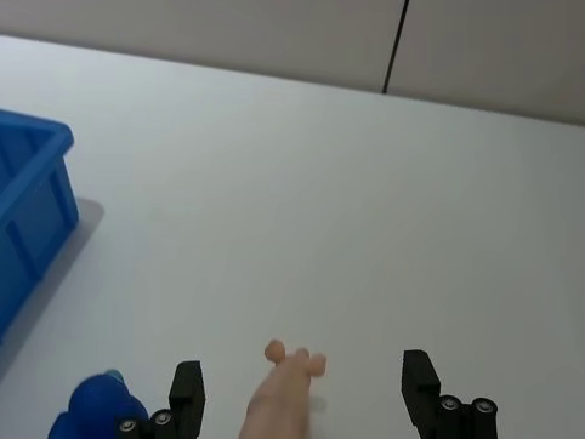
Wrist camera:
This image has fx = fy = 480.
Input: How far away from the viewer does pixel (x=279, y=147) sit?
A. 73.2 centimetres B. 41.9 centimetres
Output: B.
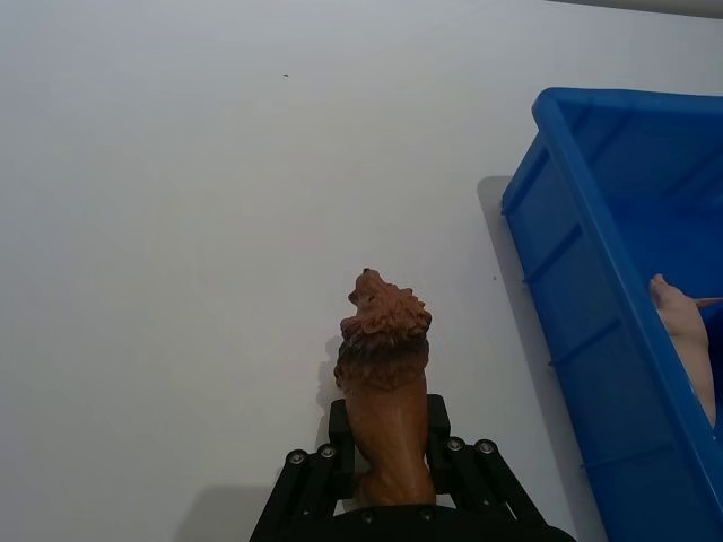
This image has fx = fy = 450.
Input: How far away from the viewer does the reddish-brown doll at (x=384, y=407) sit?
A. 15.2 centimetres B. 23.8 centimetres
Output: A.
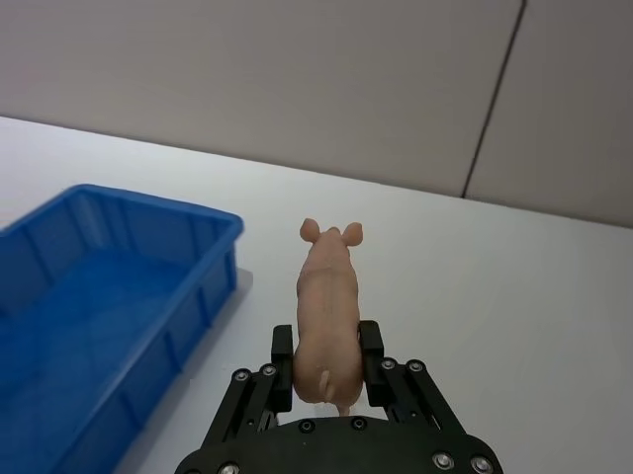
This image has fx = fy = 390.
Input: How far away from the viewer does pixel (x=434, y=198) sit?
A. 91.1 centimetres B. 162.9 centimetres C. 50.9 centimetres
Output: C.
